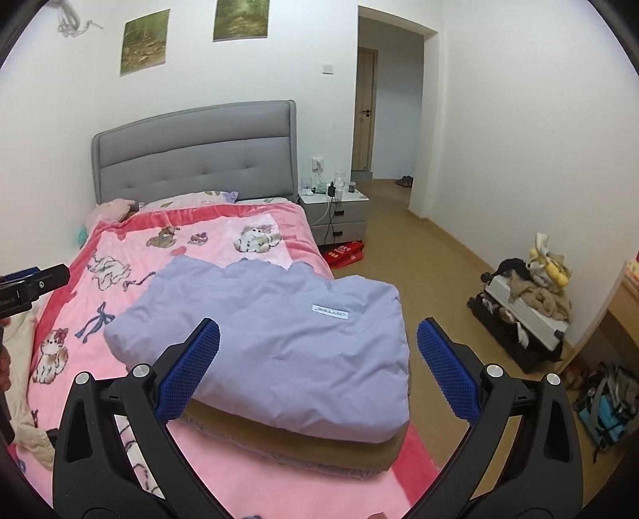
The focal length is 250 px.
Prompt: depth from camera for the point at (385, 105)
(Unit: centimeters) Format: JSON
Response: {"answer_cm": 297.9}

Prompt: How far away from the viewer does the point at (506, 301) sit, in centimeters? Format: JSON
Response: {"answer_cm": 104.8}

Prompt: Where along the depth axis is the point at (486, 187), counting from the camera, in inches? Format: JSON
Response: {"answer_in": 61.1}

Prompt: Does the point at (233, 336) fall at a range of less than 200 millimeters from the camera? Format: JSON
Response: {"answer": false}

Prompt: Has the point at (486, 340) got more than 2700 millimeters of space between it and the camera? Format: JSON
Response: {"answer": false}

